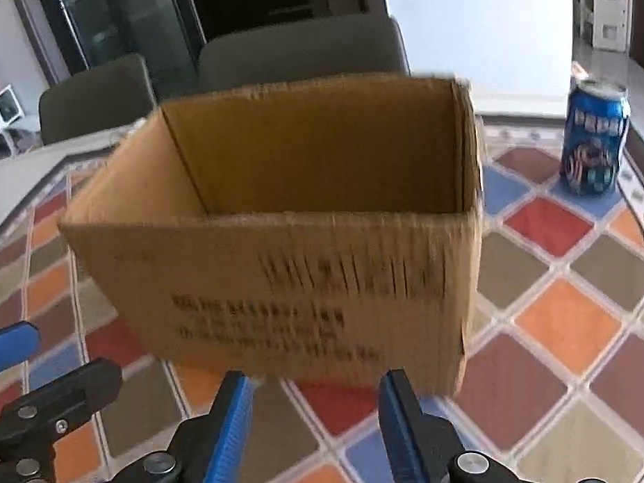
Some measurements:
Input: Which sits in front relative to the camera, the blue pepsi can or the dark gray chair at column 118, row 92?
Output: the blue pepsi can
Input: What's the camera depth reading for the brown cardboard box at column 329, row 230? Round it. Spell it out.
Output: seventeen centimetres
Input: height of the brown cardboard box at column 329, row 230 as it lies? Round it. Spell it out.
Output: fifteen centimetres
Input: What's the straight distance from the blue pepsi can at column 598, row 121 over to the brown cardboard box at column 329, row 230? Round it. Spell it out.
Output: twenty-nine centimetres
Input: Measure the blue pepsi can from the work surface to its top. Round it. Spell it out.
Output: eleven centimetres
